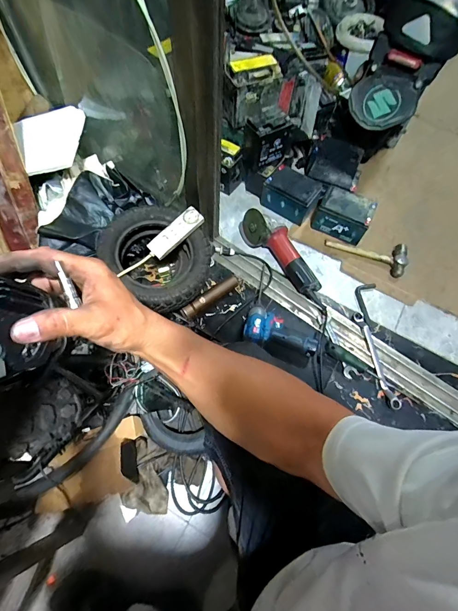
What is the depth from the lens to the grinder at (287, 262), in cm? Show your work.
Opposite edges: (239, 227), (324, 307)
Real size parallel to the image plane: about 32.7 cm
Size in the image = sqrt((324 - 239)^2 + (307 - 227)^2) = 117 px
Focal length: about 330 px
Depth = focal length * real size / size in the image = 330 * 32.7 / 117 = 92.2 cm
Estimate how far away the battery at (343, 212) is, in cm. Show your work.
Opposite edges: (317, 205), (369, 226)
Real size parallel to the image plane: about 16.6 cm
Size in the image = sqrt((369 - 317)^2 + (226 - 205)^2) = 56 px
Depth = focal length * real size / size in the image = 330 * 16.6 / 56 = 97.8 cm
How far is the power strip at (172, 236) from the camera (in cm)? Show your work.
Opposite edges: (151, 255), (199, 212)
Real size parallel to the image plane: about 15.1 cm
Size in the image = sqrt((199 - 151)^2 + (255 - 212)^2) = 64 px
Depth = focal length * real size / size in the image = 330 * 15.1 / 64 = 77.9 cm
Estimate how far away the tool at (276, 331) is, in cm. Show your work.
Opposite edges: (245, 320), (317, 346)
Real size parallel to the image plane: about 19.4 cm
Size in the image = sqrt((317 - 245)^2 + (346 - 320)^2) = 77 px
Depth = focal length * real size / size in the image = 330 * 19.4 / 77 = 83.1 cm
